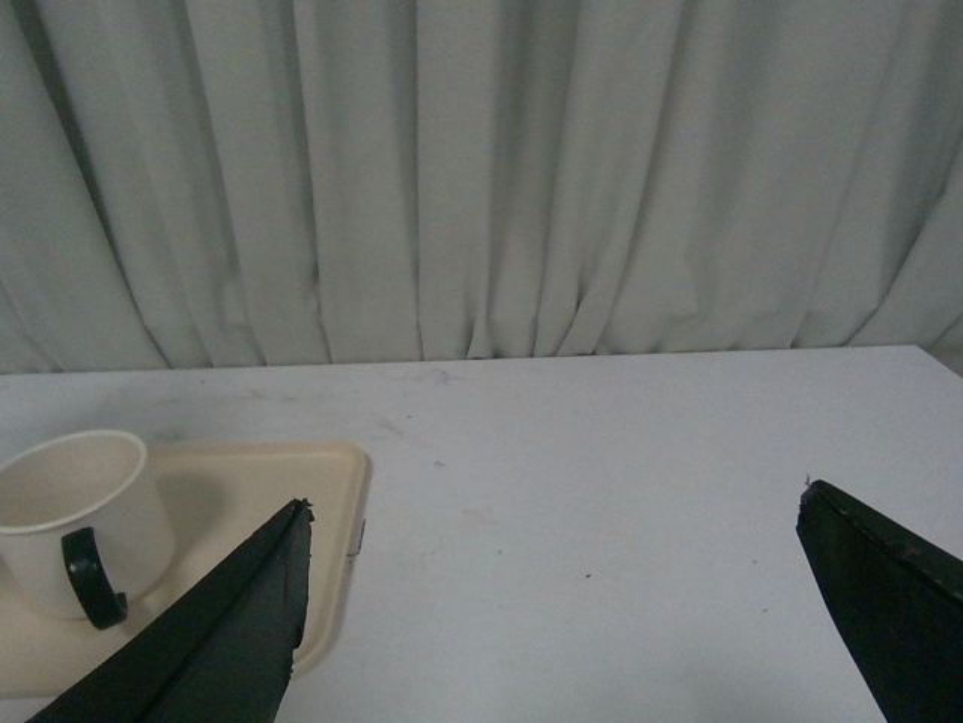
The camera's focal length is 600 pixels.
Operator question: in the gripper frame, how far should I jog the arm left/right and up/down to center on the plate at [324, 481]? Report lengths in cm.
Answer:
left by 14.1 cm and down by 26.1 cm
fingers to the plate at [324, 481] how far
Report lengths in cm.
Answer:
42.8 cm
